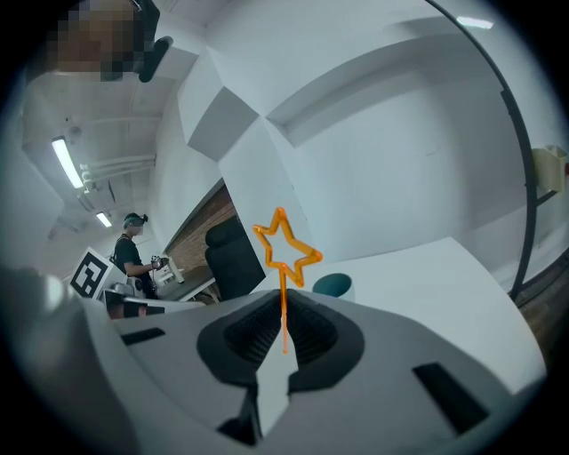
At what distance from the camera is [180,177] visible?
1.199 m

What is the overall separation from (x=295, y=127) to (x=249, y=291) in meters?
1.064

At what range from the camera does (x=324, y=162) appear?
0.595 m

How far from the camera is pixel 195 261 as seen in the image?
7.057ft

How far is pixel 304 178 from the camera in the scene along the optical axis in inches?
25.27

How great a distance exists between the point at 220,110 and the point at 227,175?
0.347m

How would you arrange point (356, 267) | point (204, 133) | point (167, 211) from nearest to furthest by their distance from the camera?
point (356, 267)
point (204, 133)
point (167, 211)

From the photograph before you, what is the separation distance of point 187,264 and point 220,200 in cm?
242.7

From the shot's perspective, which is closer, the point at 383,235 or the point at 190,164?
the point at 383,235

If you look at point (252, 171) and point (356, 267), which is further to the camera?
point (252, 171)

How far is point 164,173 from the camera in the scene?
4.999ft

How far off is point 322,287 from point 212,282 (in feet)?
3.918

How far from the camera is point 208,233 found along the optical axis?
98.5 centimetres

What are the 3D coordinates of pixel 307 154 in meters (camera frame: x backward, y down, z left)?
(-0.626, -0.363, -0.119)

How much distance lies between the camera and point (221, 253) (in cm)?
96.7

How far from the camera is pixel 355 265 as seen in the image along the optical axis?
44.5cm

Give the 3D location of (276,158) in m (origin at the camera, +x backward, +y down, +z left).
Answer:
(-0.528, -0.283, 0.028)

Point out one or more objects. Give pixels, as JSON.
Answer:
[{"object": "star stick", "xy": [283, 281]}]
